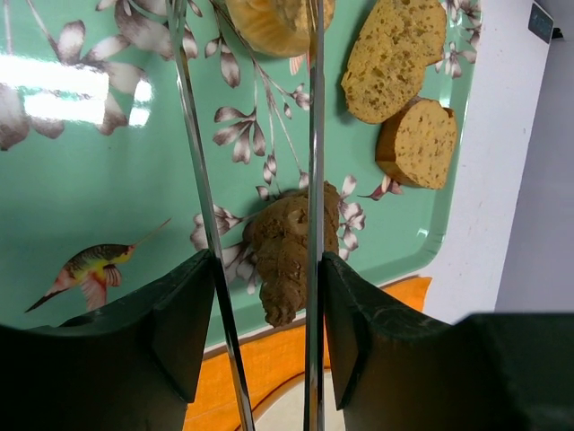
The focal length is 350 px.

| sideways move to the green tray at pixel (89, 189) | 9.4 centimetres left. |
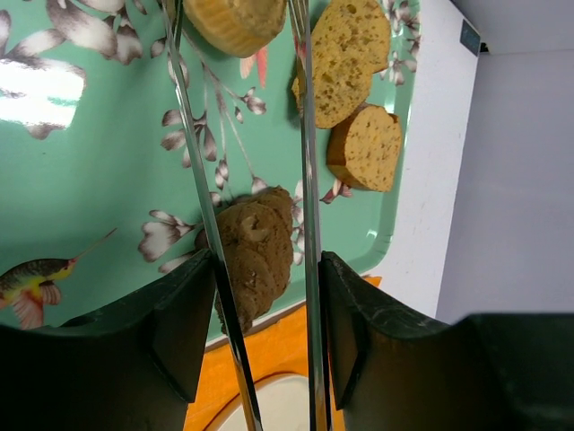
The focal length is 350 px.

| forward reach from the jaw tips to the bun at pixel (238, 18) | 11.6 centimetres. |
